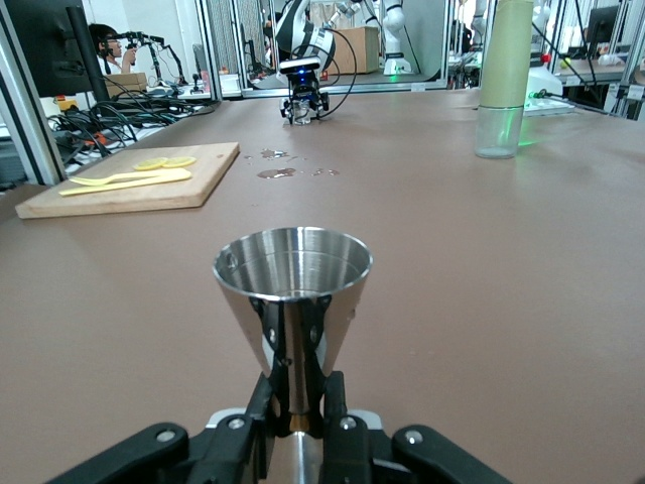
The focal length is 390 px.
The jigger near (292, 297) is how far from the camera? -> The camera is 101 mm from the jigger near (292, 297).
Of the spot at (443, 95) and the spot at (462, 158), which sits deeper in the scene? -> The spot at (443, 95) sits farther back.
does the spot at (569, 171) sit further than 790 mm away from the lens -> no
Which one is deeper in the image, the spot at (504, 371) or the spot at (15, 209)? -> Probably the spot at (15, 209).
